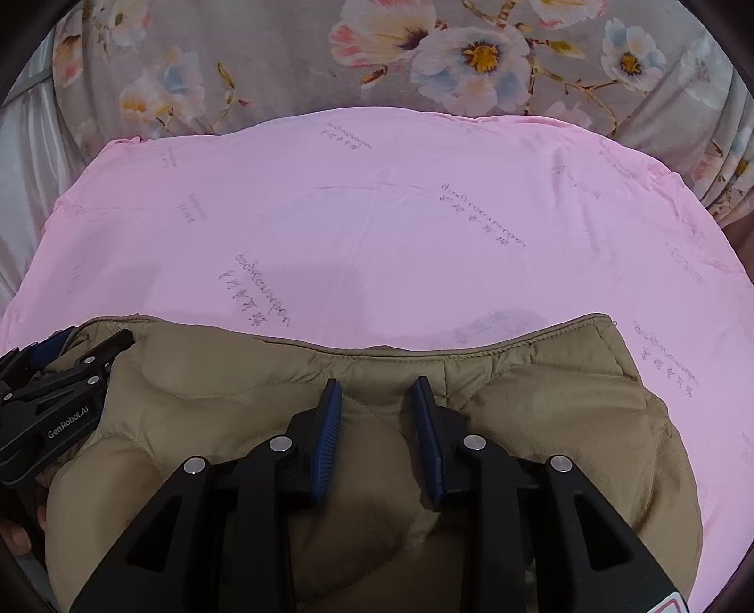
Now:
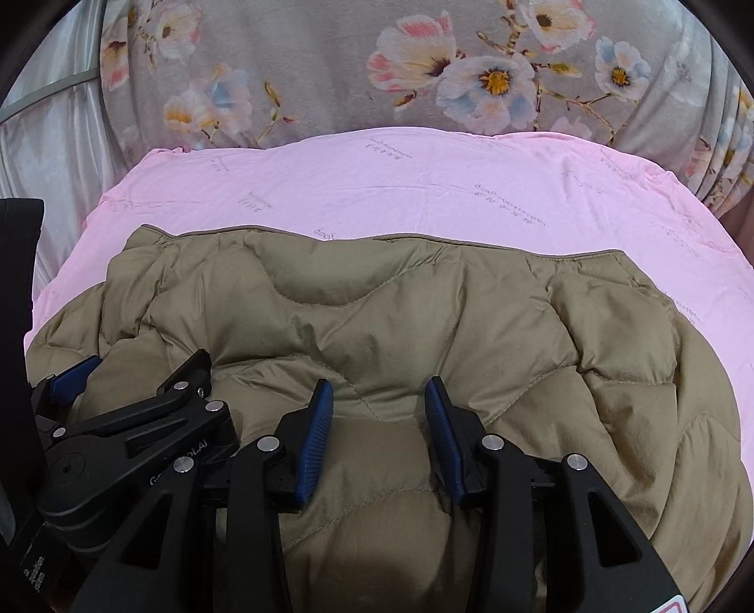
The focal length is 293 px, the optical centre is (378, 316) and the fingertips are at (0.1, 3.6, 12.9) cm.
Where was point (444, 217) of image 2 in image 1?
[392, 235]
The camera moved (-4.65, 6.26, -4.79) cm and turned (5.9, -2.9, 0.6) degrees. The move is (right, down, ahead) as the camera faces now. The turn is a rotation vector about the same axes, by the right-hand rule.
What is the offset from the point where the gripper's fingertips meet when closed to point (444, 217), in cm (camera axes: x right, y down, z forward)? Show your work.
Match in image 1: (392, 235)
Lens distortion: too large to triangulate
Estimated depth ~ 29.8 cm
Right of the camera ~ 7.1 cm
Down from the camera ~ -10.7 cm
Offset = (right, down, depth) - fingertips = (7.1, -10.7, 29.8) - (0.1, 3.6, 12.9) = (7.0, -14.3, 16.9) cm
Between the fingers? no
